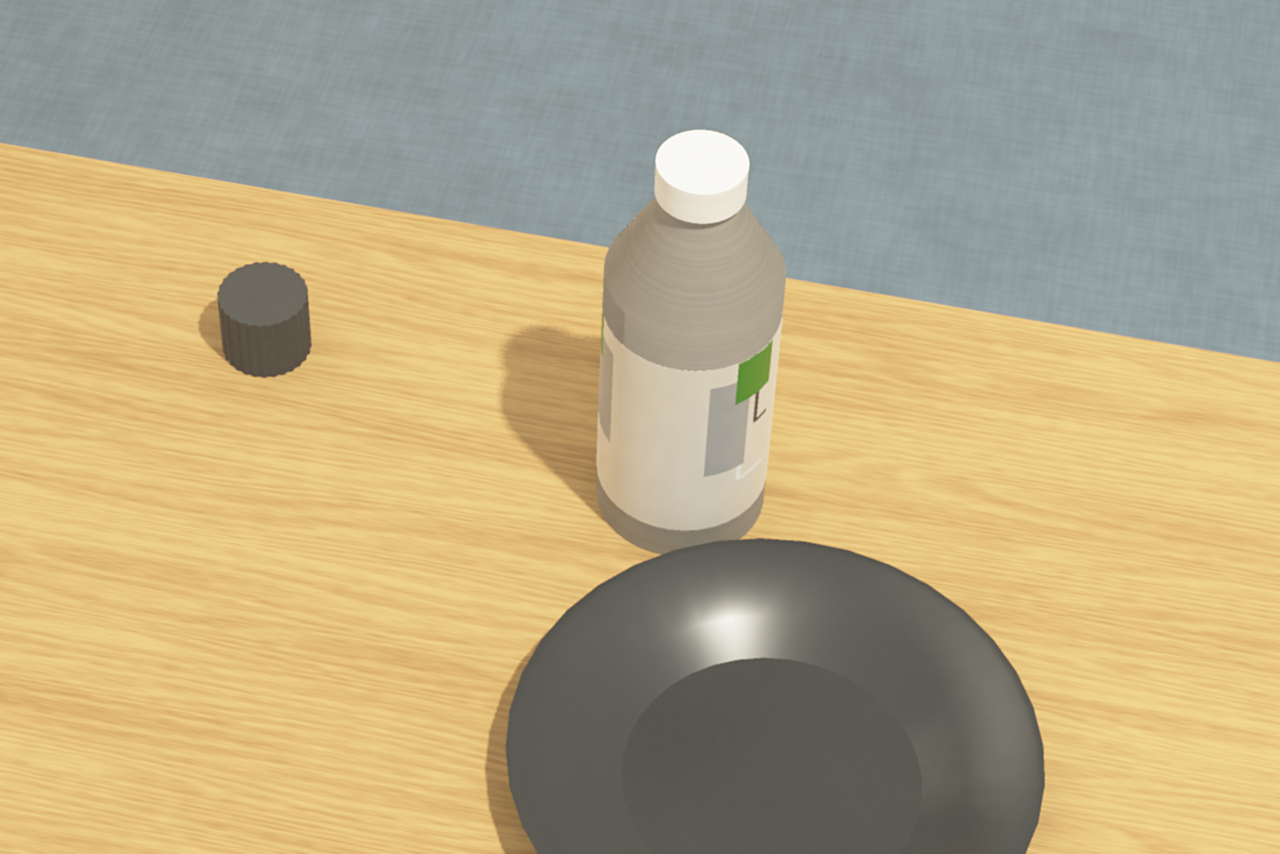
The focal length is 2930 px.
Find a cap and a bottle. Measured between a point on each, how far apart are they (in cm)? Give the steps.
Cap: at (264, 319), depth ≈ 108.0 cm
Bottle: at (689, 354), depth ≈ 96.9 cm
Gap in the image plane ≈ 15.5 cm
Depth gap = 108.0 - 96.9 = 11.1 cm
Total distance = √(gap in the image plane² + depth gap²) = √(15.5² + 11.1²) = 19.1 cm
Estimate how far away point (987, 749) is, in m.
0.979
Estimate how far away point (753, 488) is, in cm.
104.0
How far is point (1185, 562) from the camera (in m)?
1.055
